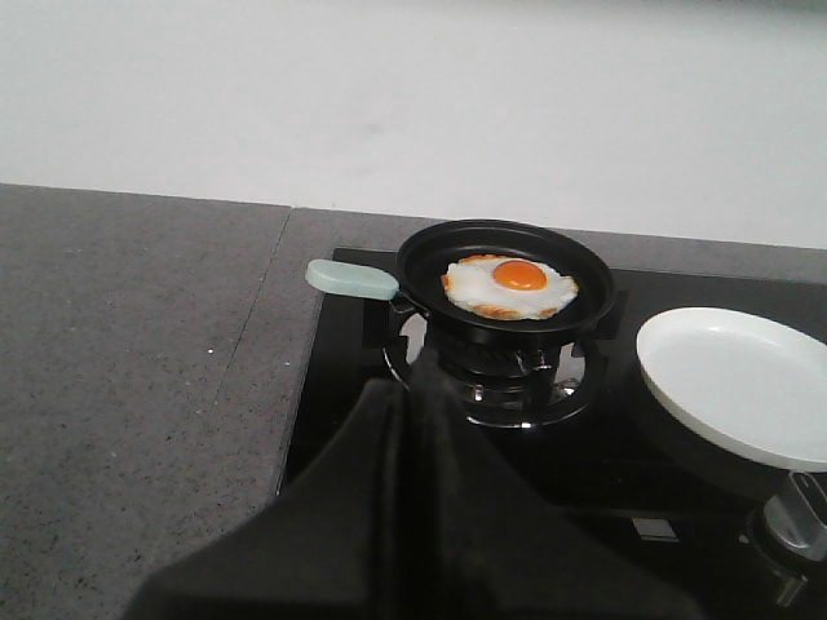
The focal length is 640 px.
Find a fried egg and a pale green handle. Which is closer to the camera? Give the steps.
Fried egg: at (489, 284), depth: about 48.6 cm
Pale green handle: at (340, 278), depth: about 39.8 cm
Comparison: 39.8 < 48.6
Closer to the camera: pale green handle
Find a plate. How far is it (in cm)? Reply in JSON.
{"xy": [739, 377], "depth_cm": 51.6}
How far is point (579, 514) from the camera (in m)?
0.397
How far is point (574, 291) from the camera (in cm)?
48.9
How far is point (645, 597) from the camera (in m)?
0.053
